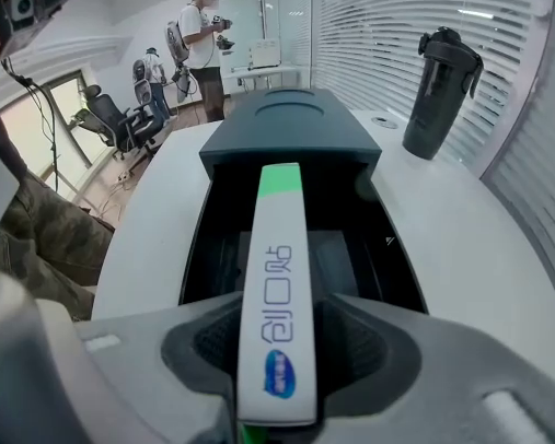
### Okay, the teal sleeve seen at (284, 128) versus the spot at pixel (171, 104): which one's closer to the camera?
the teal sleeve seen at (284, 128)

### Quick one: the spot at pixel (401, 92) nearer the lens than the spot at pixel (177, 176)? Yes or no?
no

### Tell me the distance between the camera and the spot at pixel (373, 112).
35.2 cm

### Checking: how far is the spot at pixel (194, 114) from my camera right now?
323.1 cm

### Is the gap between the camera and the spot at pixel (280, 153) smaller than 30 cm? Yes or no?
yes

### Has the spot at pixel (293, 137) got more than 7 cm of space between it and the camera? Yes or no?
yes

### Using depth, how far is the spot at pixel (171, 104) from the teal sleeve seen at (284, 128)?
516.1 cm

